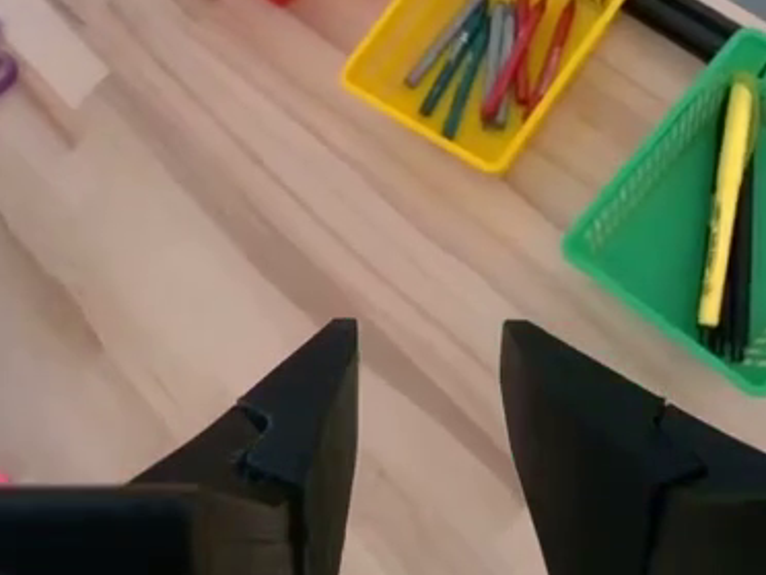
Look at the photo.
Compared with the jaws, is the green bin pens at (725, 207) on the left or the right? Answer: right
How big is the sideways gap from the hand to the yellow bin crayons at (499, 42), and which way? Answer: right by 6.9 centimeters
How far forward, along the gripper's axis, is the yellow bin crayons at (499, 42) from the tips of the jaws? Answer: 34.2 centimeters
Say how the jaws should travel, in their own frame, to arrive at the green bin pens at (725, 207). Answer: right by 17.0 centimeters, down by 5.4 centimeters, forward by 22.9 centimeters
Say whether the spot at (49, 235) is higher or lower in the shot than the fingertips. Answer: higher
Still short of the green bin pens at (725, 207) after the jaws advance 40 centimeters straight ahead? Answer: no
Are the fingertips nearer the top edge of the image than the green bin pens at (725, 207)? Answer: no
